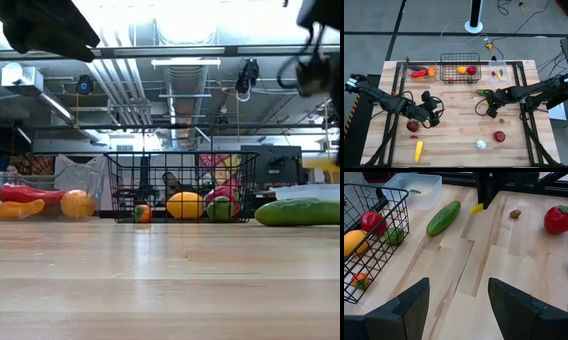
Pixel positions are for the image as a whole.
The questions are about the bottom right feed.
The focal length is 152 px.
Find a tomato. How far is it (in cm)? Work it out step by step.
Position in the image: (561, 218)
Edges: (557, 234), (563, 205)
Size in the image = √((563 - 557)² + (234 - 205)²) = 30 px
Real size ≈ 7.1 cm
Distance from the camera = focal length × real size / size in the image = 152 × 7.1 / 30 = 36.0 cm
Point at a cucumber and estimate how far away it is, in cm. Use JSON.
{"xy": [444, 217], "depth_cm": 43.1}
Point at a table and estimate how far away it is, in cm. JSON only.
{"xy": [458, 294], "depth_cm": 31.9}
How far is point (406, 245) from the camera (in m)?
0.423
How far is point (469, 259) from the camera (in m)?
0.373
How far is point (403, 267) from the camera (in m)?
0.375
